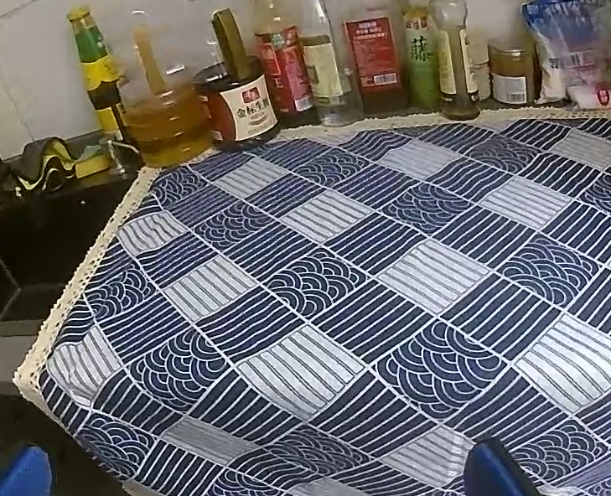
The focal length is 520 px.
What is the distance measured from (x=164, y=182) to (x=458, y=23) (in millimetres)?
450

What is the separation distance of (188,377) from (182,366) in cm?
1.4

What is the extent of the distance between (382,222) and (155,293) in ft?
0.790

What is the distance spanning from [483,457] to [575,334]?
298mm

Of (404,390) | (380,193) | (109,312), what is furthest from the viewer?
(380,193)

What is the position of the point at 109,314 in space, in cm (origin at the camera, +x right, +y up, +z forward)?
(-19.6, -6.5, 48.6)

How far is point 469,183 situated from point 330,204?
155 millimetres

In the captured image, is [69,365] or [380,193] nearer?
[69,365]

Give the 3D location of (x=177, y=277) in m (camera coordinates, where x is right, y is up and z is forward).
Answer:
(-0.131, -0.030, 0.518)

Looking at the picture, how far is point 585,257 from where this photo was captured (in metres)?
0.415

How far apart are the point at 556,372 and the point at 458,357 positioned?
0.076 meters

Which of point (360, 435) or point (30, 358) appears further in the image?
point (30, 358)

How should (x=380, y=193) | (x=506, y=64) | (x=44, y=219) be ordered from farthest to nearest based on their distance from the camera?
1. (x=44, y=219)
2. (x=506, y=64)
3. (x=380, y=193)

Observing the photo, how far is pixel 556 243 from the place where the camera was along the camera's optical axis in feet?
1.438

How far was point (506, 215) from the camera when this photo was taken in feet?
1.592

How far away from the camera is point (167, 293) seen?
0.502 m

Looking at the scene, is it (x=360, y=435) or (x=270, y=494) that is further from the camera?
(x=270, y=494)

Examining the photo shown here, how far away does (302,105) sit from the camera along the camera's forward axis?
727 millimetres

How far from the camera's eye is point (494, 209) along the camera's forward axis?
49.5cm

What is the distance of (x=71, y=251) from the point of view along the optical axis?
85.6 cm

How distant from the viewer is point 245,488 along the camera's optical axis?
0.499 metres

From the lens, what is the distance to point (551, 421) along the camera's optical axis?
34.9 cm

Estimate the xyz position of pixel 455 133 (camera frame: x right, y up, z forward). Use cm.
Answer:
(19.4, 15.0, 63.7)
